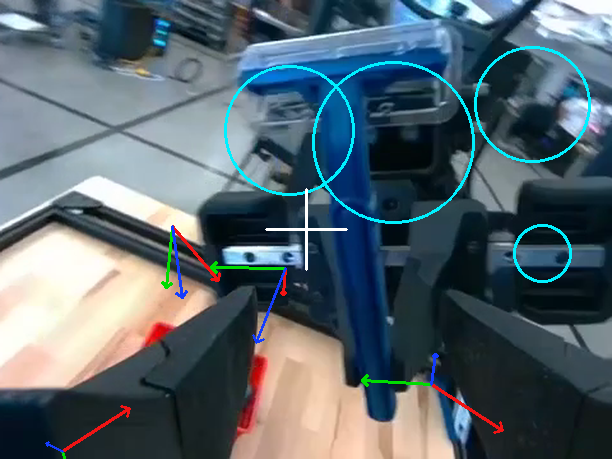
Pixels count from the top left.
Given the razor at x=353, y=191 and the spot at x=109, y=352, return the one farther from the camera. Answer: The spot at x=109, y=352
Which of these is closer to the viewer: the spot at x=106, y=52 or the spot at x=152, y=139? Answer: The spot at x=152, y=139
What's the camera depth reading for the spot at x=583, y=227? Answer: Approximately 17 cm
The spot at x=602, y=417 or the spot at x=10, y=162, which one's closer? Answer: The spot at x=602, y=417
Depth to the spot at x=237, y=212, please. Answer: Approximately 20 cm
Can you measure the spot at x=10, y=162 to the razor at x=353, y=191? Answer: Approximately 287 cm
